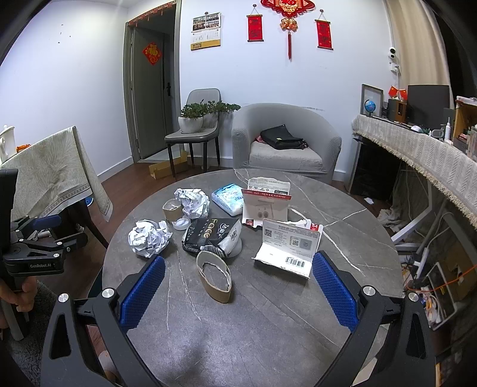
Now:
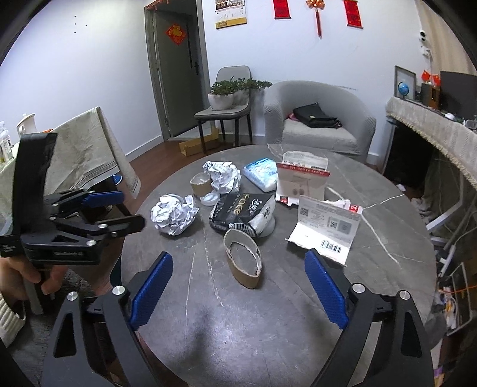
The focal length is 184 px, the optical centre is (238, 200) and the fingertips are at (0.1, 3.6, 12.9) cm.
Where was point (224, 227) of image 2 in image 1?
[195, 249]
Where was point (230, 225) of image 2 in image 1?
[201, 247]
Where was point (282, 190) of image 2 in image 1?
[248, 213]
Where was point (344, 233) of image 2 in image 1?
[306, 250]
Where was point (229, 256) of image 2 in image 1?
[202, 275]
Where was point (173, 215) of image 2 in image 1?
[149, 239]
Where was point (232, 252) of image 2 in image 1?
[205, 272]
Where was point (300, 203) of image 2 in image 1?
[264, 226]
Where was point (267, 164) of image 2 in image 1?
[234, 190]
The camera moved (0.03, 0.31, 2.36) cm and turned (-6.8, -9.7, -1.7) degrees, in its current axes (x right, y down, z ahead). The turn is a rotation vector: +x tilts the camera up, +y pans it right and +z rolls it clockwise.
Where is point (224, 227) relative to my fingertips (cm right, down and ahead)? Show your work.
Same point in image 1: (195, 249)
Lens distortion: small
Without the rotation = (195, 249) rotated by (6.8, 9.7, 1.7) degrees = (226, 225)
Shift in x = 226 - 224 = 2 px, too small to triangulate
Depth ~ 21.3 cm
Right of the camera = (x - centre x) * depth / focal length = (224 - 238) * 21.3 / 184 = -1.6 cm
Down from the camera = (y - centre y) * depth / focal length = (227 - 200) * 21.3 / 184 = 3.1 cm
Offset = (right, down, depth) - fingertips = (-1.6, 3.1, 21.3) - (0.1, 3.6, 12.9) = (-1.7, -0.5, 8.4) cm
Would closing now pinch that exact spot? no
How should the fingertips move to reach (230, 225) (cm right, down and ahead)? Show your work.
Same point in image 1: (201, 247)
Lens distortion: small
Without the rotation = (201, 247) rotated by (6.8, 9.7, 1.7) degrees = (232, 223)
Shift in x = 232 - 230 = 2 px, too small to triangulate
Depth ~ 20.4 cm
Right of the camera = (x - centre x) * depth / focal length = (230 - 238) * 20.4 / 184 = -0.9 cm
Down from the camera = (y - centre y) * depth / focal length = (225 - 200) * 20.4 / 184 = 2.8 cm
Offset = (right, down, depth) - fingertips = (-0.9, 2.8, 20.4) - (0.1, 3.6, 12.9) = (-1.0, -0.8, 7.5) cm
Would closing now pinch that exact spot? no
